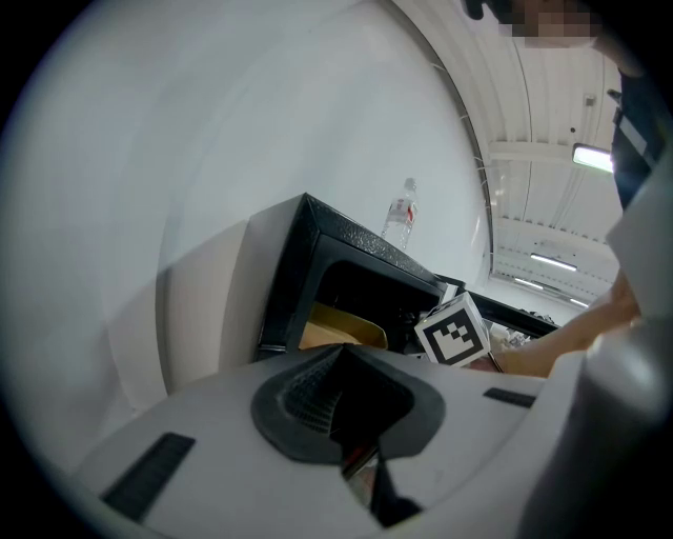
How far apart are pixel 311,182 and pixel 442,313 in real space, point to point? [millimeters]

462

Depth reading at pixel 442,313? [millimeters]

155

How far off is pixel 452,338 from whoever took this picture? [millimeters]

141

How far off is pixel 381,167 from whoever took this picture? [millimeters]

579

